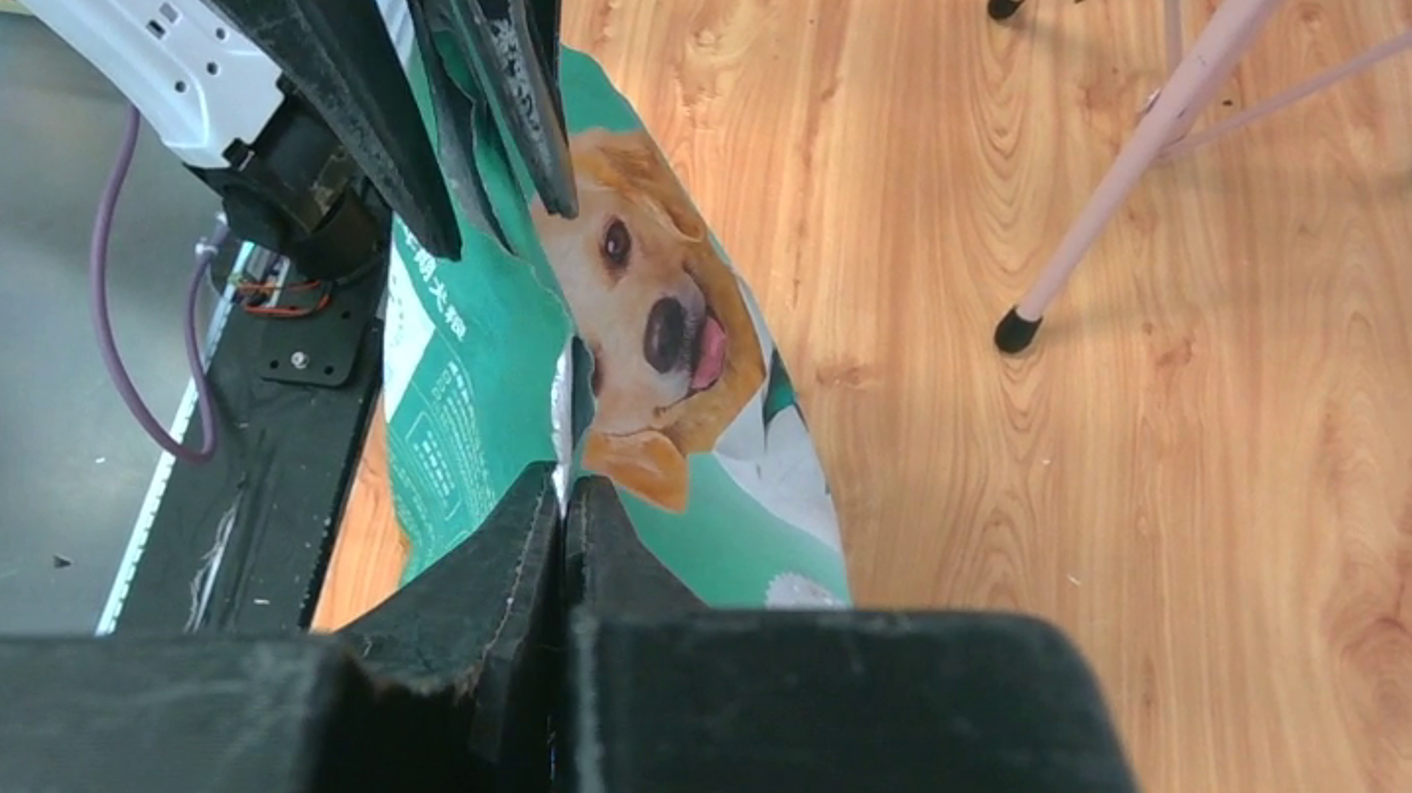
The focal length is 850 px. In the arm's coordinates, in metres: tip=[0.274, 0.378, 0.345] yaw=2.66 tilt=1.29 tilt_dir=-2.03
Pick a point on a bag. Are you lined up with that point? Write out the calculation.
Bag: pixel (520, 313)
Going straight down, the gripper lands at: (665, 667)
Gap right in the image ~ -0.015 m
Gap up in the image ~ 0.048 m
Image right, in the arm's axes = (cos(yaw), sin(yaw)) = (cos(2.66), sin(2.66)) = (-0.886, 0.463)
Image up, in the arm's axes = (-sin(yaw), cos(yaw)) = (-0.463, -0.886)
Move = gap right * image right + gap up * image up = -0.015 * (-0.886, 0.463) + 0.048 * (-0.463, -0.886) = (-0.009, -0.049) m
Target = tip + move = (0.274, 0.378) + (-0.009, -0.049) = (0.265, 0.329) m
Distance to move = sqrt((-0.009)**2 + (-0.049)**2) = 0.050 m
Lined up (within 0.02 m)? 0.050 >= 0.02, so no
